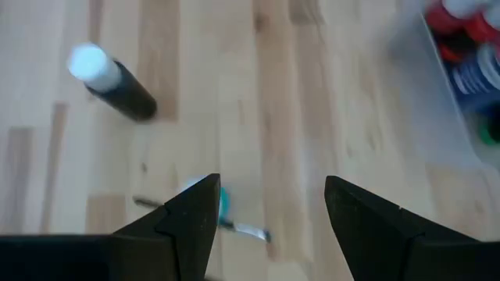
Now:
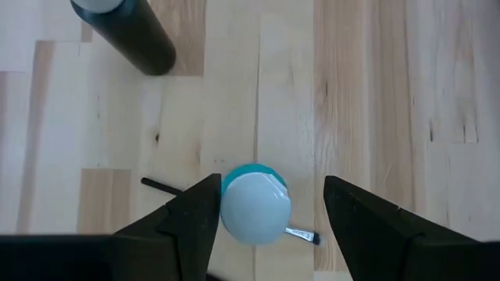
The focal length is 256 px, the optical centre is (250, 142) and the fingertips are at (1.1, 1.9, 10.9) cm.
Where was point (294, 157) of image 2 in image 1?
[248, 173]
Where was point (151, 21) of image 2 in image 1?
[137, 89]
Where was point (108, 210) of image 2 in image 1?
[108, 225]
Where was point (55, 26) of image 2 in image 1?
[68, 94]
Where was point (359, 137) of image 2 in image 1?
[296, 155]
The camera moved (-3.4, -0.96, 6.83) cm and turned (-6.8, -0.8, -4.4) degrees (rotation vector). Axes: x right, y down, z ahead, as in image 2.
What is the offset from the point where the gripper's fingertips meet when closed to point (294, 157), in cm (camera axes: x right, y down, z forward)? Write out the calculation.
In image 1: (248, 173)
Lens distortion: small
Corrected for the turn = (248, 173) rotated by (6.8, 0.8, 4.4) degrees = (250, 142)
Parallax in x = 250 - 294 = -44 px
Pixels from centre = 250 - 250 = 0 px
Depth = (focal length * move right - pixels from centre * move ahead) / parallax = (256 * (-3.4) - 0 * 6.83) / (-44) = (-870.4 - 0) / (-44) = -870.4 / (-44) = 19.8 cm
Right of the camera = (x - centre x) * depth / focal length = (294 - 250) * 19.8 / 256 = 3.4 cm
Down from the camera = (y - centre y) * depth / focal length = (157 - 142) * 19.8 / 256 = 1.2 cm
From the fingertips = (right, down, depth) - fingertips = (3.4, 1.2, 19.8) - (1.1, 1.9, 10.9) = (2.3, -0.7, 8.9) cm
Is that point where the fingertips would close? no
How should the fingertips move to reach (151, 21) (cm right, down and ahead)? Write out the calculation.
In image 1: (137, 89)
Lens distortion: small
Corrected for the turn = (137, 89) rotated by (6.8, 0.8, 4.4) degrees = (143, 48)
Parallax in y = 48 - 21 = 27 px
Pixels from centre = 48 - 142 = -94 px
Depth = (focal length * move down - pixels from centre * move ahead) / parallax = (256 * (-0.96) - (-94) * 6.83) / 27 = (-245.76 - (-642.02)) / 27 = 396.26 / 27 = 14.7 cm
Right of the camera = (x - centre x) * depth / focal length = (151 - 250) * 14.7 / 256 = -5.7 cm
Down from the camera = (y - centre y) * depth / focal length = (21 - 142) * 14.7 / 256 = -6.9 cm
From the fingertips = (right, down, depth) - fingertips = (-5.7, -6.9, 14.7) - (1.1, 1.9, 10.9) = (-6.8, -8.8, 3.8) cm
Is that point where the fingertips would close? no
